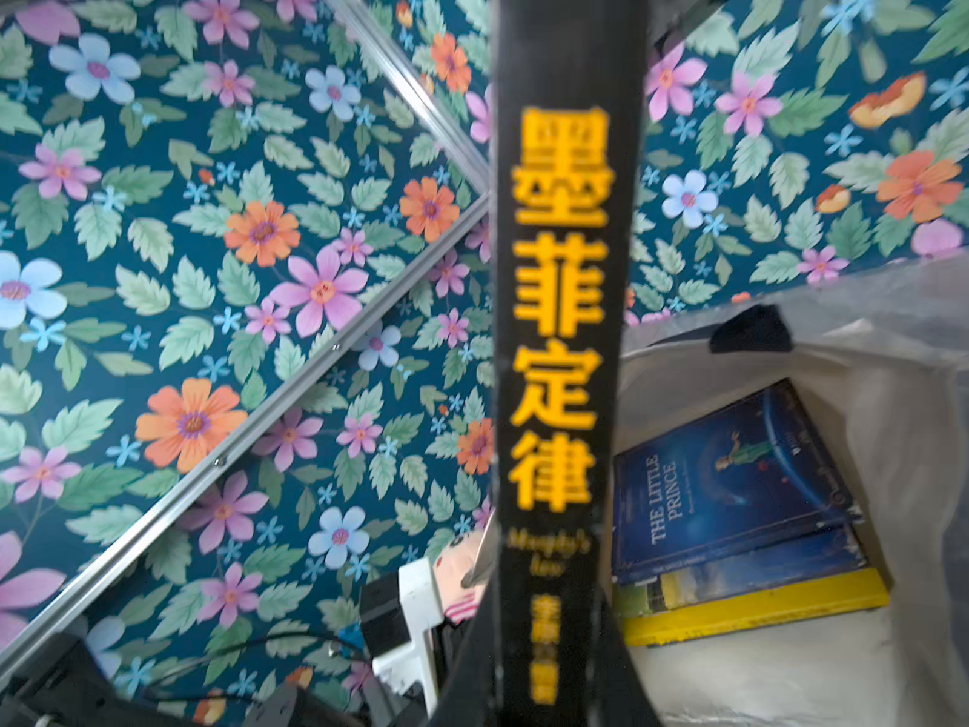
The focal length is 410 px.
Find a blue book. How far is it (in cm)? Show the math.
Pixel: (732, 486)
Edges: (700, 418), (739, 552)
Span in the image = √((739 - 700)² + (552 - 418)²) = 140 px
Actual span ≈ 13.3 cm
Distance from the camera = focal length × actual span / span in the image = 410 × 13.3 / 140 = 39.0 cm
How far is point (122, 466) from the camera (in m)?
0.55
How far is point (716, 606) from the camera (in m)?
0.31
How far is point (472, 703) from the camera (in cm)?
6.1
